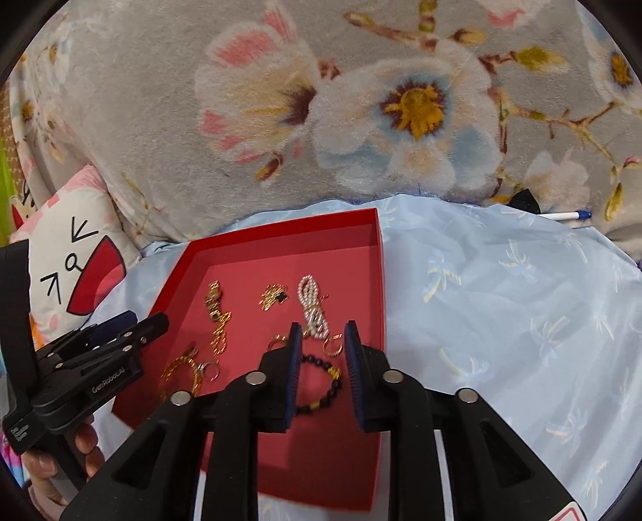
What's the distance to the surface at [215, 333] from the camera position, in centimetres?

24.3cm

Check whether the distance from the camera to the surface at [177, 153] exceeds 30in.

nope

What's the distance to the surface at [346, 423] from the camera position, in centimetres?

15.6cm

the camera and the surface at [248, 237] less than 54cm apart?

yep

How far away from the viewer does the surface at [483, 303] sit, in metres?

0.183m

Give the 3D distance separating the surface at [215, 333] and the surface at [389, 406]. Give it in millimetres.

224mm

